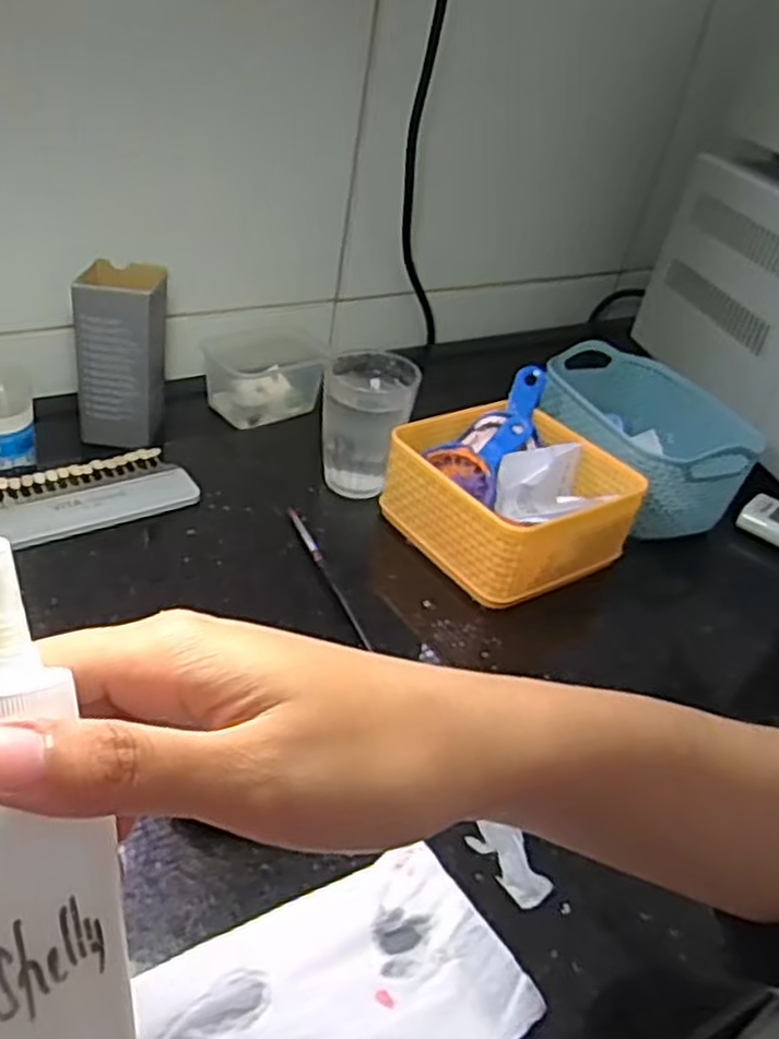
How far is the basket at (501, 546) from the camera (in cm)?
57.0
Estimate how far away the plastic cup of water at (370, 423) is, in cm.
60.4
